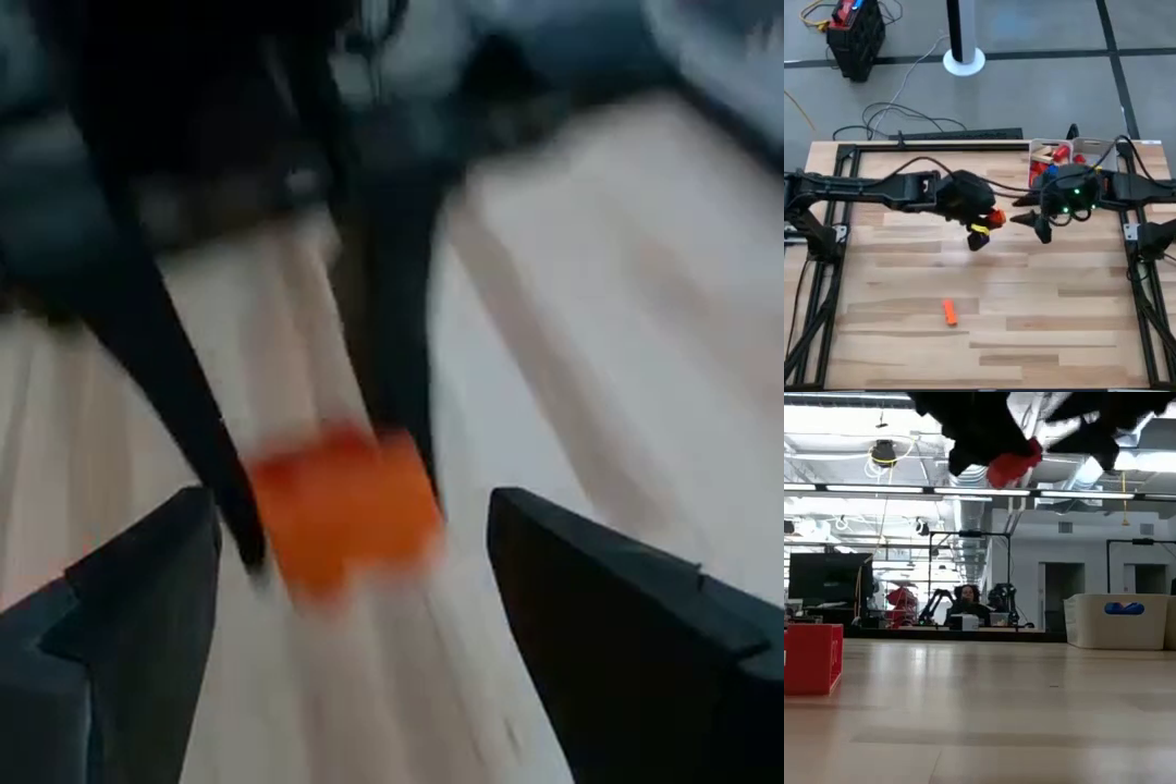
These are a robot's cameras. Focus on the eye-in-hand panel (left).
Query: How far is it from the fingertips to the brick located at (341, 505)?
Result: The fingertips are 2.7cm from the brick located at (341, 505).
